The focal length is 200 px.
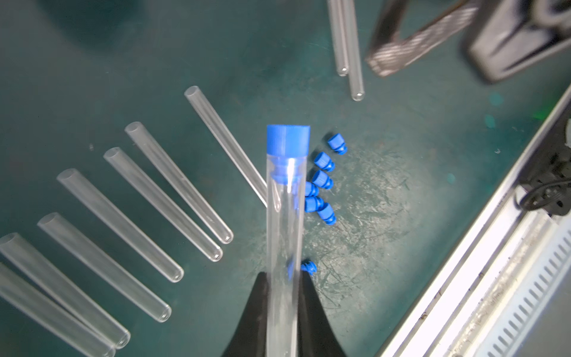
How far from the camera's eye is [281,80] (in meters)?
0.223

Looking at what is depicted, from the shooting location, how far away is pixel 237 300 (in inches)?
8.34

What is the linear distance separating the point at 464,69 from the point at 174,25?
0.343 m

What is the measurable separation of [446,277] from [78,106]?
443 mm

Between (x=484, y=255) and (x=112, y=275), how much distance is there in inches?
16.51

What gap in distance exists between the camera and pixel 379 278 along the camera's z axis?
0.230 m

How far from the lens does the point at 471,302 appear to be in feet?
0.788

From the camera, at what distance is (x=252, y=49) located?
220 millimetres

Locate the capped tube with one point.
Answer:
(285, 232)

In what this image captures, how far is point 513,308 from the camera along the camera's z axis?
0.244 meters

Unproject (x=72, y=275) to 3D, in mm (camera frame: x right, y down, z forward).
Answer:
(-209, 93, 196)

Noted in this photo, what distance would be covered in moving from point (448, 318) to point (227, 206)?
0.289m

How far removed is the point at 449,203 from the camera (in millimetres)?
242

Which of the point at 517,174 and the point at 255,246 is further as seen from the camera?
the point at 517,174

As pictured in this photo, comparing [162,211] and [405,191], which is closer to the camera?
[162,211]

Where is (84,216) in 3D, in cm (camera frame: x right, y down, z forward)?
(-19.9, 3.9, 19.8)

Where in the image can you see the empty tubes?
[123,225]

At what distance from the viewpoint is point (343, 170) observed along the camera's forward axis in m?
0.228

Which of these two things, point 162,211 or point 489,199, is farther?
point 489,199
